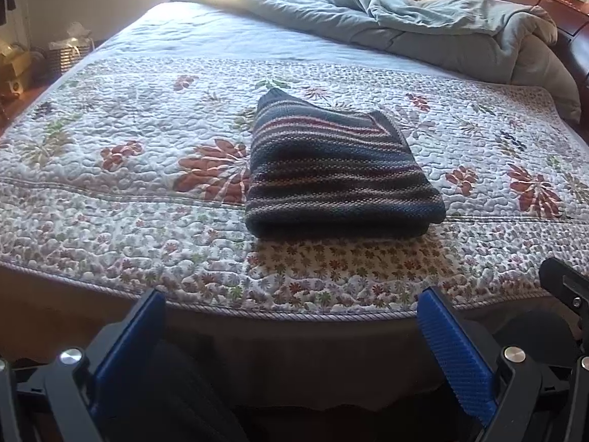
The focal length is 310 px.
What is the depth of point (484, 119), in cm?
72.5
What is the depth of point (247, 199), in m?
0.38
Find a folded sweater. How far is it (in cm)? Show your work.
Location: (337, 174)
Edges: (248, 161), (425, 174)
Apparent span = sqrt((425 - 248)^2 + (174 - 161)^2) = 177 px
Physical span: about 24.1 cm
Depth = focal length * physical span / apparent span = 310 * 24.1 / 177 = 42.2 cm
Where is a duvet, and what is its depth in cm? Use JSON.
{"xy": [435, 26], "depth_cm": 94.8}
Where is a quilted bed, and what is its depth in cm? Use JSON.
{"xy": [114, 179], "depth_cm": 43.4}
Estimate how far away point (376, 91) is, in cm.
78.0
